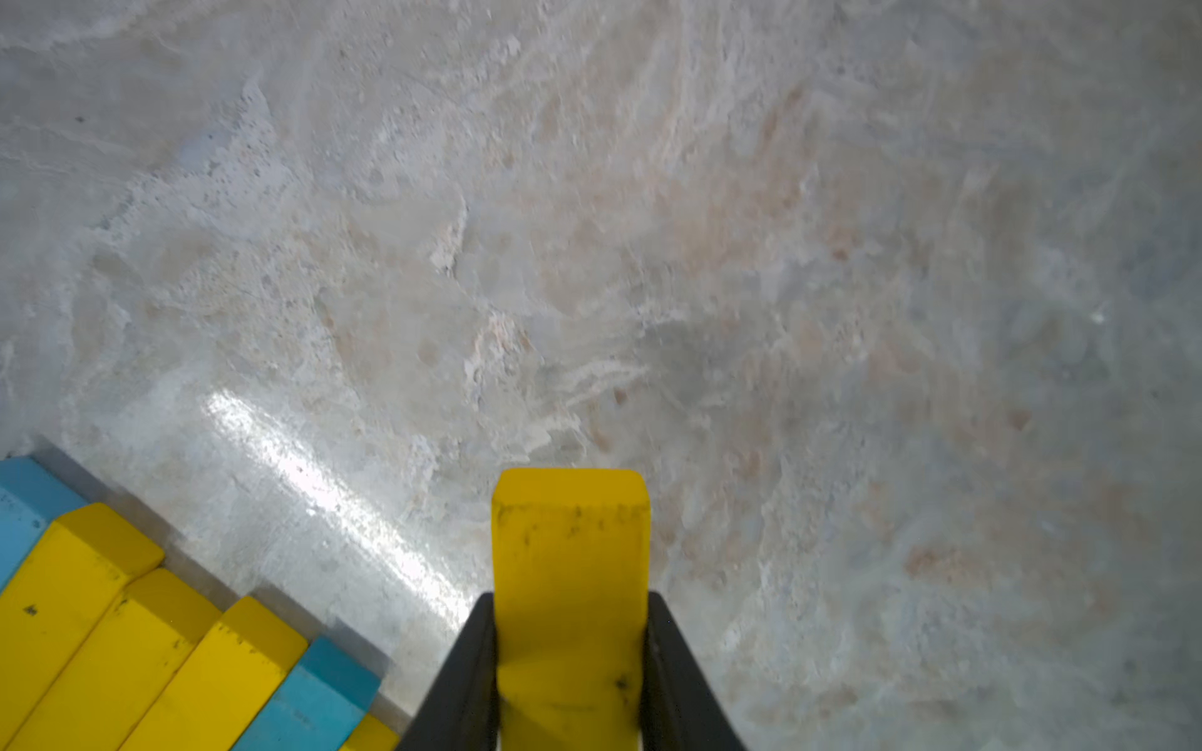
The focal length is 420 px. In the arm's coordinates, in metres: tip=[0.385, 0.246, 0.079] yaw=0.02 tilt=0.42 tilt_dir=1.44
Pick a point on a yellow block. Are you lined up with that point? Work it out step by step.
Yellow block: pixel (571, 532)
Where the gripper would land: (578, 616)
Gap right in the picture ≈ -0.003 m
Gap up in the picture ≈ 0.024 m
Picture right, in the arm's axes = (cos(yaw), sin(yaw)) = (cos(0.02), sin(0.02)) = (1.000, 0.020)
Picture up, in the arm's axes = (-sin(yaw), cos(yaw)) = (-0.020, 1.000)
Move = gap right × picture right + gap up × picture up = -0.003 × (1.000, 0.020) + 0.024 × (-0.020, 1.000) = (-0.003, 0.024) m
New position = tip + move = (0.385, 0.246) + (-0.003, 0.024) = (0.382, 0.270) m
Length of the move = √((-0.003)² + 0.024²) = 0.024 m
Lined up (within 0.02 m)? 0.024 ≥ 0.02, so no
